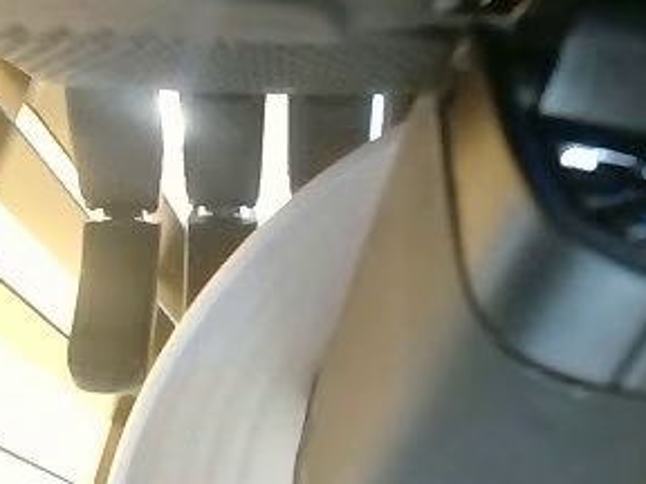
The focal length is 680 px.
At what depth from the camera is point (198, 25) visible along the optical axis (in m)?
0.070

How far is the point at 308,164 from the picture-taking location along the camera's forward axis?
10.8cm

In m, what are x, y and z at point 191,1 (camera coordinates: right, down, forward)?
(-0.012, -0.023, 0.066)

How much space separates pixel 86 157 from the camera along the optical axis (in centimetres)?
11.7

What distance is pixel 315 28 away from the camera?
0.223 ft

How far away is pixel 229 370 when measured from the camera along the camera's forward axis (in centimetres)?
9.7

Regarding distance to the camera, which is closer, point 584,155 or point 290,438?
point 584,155

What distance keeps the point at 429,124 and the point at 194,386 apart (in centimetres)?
5.2

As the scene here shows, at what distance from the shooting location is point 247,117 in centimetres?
11.2

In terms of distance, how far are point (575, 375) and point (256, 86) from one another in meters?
0.051

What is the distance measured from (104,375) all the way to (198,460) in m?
0.025

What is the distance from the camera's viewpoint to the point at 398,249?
2.64 inches

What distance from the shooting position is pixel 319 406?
0.292ft

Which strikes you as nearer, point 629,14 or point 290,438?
point 629,14

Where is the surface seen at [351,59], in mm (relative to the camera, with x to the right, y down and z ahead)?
(3, -19, 73)

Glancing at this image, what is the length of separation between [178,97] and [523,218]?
7.5cm

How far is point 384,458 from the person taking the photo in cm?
6.9

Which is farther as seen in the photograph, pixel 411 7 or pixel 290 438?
pixel 290 438

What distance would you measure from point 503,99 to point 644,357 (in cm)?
2.2

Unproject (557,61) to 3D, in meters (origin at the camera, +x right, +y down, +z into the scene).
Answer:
(0.018, -0.014, 0.053)
